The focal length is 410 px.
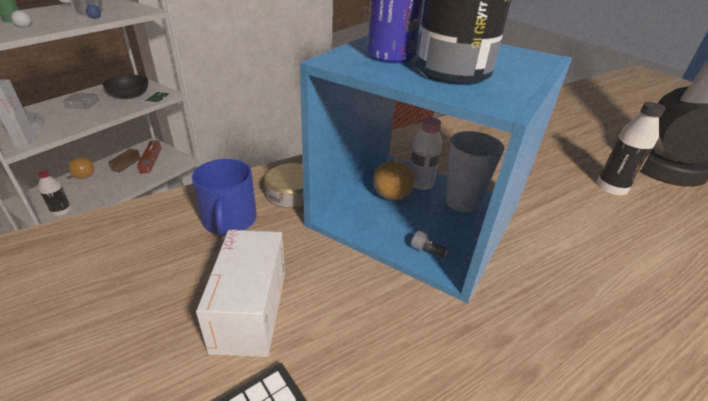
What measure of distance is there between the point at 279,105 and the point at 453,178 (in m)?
1.591

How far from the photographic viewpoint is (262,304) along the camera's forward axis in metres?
0.404

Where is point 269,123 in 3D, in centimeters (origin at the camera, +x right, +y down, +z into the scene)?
(-43.0, -39.2, 207.4)

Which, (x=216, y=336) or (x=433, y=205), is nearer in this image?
(x=216, y=336)

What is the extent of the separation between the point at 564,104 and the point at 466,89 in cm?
75.6

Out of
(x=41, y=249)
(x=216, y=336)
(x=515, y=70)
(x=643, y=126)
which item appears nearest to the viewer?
(x=216, y=336)

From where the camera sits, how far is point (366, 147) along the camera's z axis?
0.676m

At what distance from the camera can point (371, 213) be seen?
62.9 centimetres

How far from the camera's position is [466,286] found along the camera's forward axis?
19.60 inches

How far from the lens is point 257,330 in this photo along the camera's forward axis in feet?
1.349

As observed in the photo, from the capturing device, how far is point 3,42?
1048 millimetres

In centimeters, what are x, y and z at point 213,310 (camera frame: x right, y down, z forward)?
(-13.6, 10.6, 39.6)

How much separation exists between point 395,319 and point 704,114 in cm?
64.2

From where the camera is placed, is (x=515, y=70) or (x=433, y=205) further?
(x=433, y=205)

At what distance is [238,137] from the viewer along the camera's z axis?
6.632ft

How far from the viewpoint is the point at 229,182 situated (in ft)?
2.063

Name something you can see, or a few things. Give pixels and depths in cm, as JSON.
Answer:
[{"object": "box", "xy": [243, 294], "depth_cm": 41.3}, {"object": "can", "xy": [285, 185], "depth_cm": 63.4}, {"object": "bolt", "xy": [427, 245], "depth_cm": 55.5}, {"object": "bottle", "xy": [631, 150], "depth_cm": 67.4}]

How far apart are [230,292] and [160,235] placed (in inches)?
9.06
